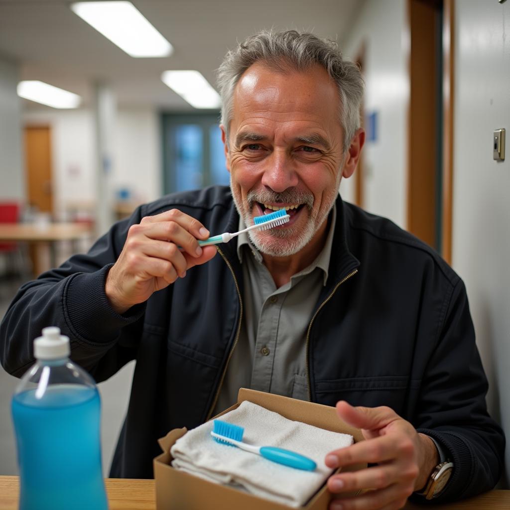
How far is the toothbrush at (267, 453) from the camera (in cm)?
79.5
